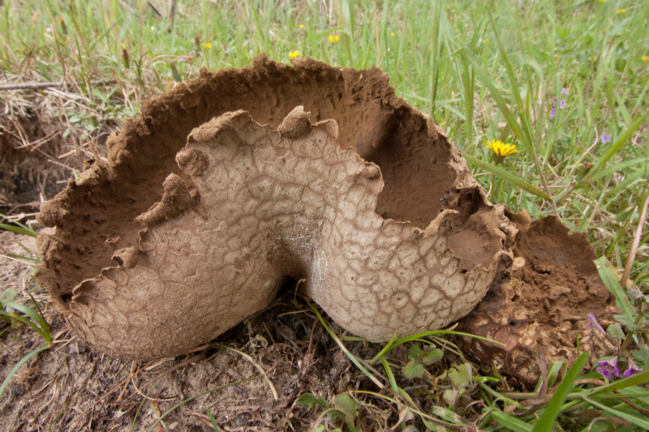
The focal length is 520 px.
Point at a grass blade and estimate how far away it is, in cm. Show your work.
Position in the image: (506, 176)
Edges: (462, 154), (550, 198)
Size in the image = √((550 - 462)² + (198 - 154)²) = 98 px
Actual size ≈ 4.5 cm
Depth = focal length × actual size / size in the image = 520 × 4.5 / 98 = 23.9 cm
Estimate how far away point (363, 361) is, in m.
0.22
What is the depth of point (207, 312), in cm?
20.0
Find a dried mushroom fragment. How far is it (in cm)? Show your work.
Position in the image: (271, 215)
Edges: (40, 237), (501, 208)
Size in the image = √((501 - 40)² + (237 - 208)²) = 462 px
Actual size ≈ 17.8 cm
Depth = focal length × actual size / size in the image = 520 × 17.8 / 462 = 20.0 cm
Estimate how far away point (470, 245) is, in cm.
21.7
